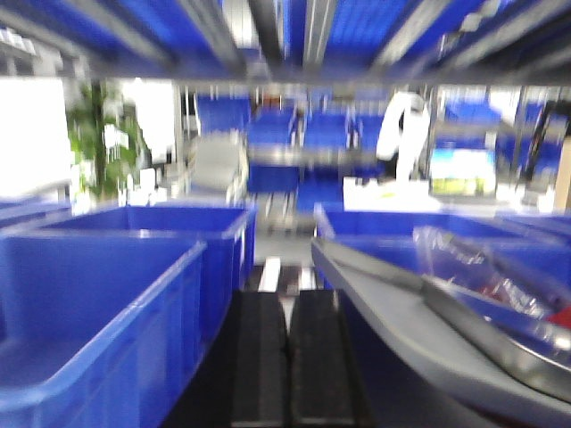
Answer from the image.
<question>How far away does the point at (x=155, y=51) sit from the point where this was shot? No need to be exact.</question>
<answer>0.85 meters</answer>
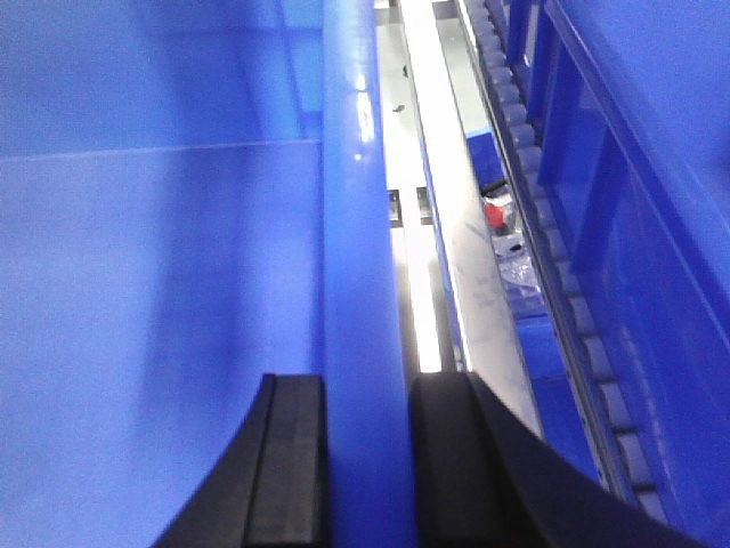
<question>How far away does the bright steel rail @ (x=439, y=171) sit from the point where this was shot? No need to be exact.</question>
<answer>0.46 meters</answer>
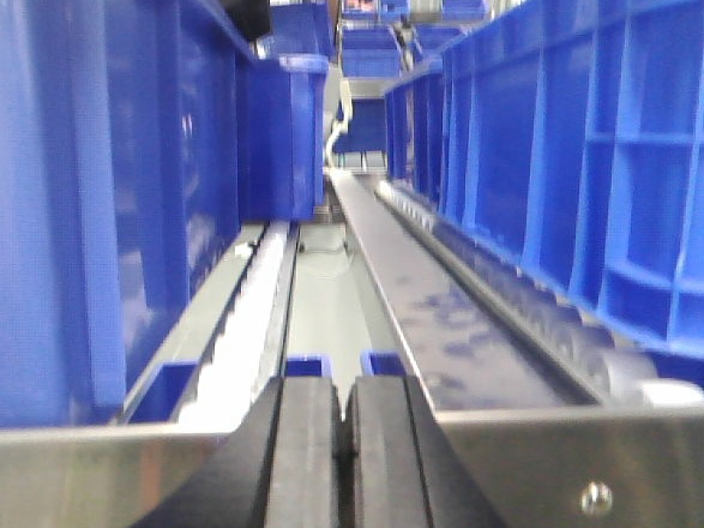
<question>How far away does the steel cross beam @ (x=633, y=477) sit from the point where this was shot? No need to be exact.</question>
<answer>0.18 meters</answer>
